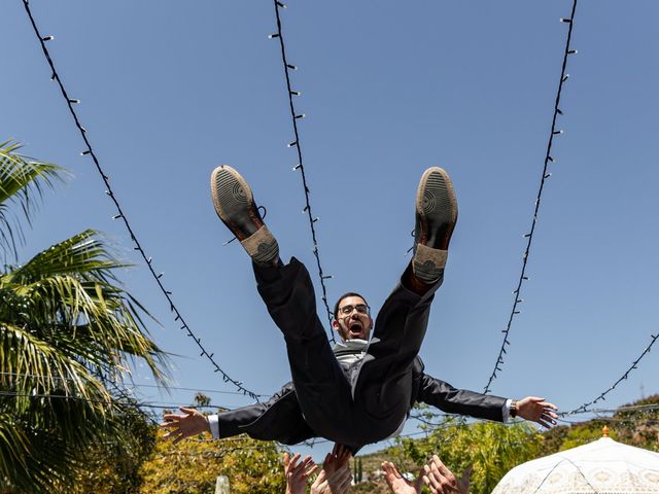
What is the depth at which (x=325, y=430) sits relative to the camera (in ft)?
11.6

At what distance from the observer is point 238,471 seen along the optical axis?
12.1m

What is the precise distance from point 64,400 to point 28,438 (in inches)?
14.4

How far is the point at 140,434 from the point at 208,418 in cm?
619

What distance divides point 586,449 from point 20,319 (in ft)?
14.2

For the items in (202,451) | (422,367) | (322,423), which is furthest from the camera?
(202,451)

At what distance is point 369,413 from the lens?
3475mm

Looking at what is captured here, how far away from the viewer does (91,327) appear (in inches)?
223

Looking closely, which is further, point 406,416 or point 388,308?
point 406,416

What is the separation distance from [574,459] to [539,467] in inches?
9.1

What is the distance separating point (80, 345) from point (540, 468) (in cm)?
364

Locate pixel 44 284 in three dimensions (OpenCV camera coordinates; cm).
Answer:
(-233, 31, 576)

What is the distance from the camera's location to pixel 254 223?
2.95 m

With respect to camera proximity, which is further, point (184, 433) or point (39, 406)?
point (39, 406)

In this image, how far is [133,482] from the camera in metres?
12.3

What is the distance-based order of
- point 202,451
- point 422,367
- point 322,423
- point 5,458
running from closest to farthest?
point 322,423 → point 422,367 → point 5,458 → point 202,451

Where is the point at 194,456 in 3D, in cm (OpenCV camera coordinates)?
(-242, 375, 1259)

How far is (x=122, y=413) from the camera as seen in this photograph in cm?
561

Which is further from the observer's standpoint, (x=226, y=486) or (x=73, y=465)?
(x=226, y=486)

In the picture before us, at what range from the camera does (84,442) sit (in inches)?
218

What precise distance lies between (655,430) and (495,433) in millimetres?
9760

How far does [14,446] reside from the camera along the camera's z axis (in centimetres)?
511

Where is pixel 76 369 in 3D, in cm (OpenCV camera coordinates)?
(-192, 94, 535)
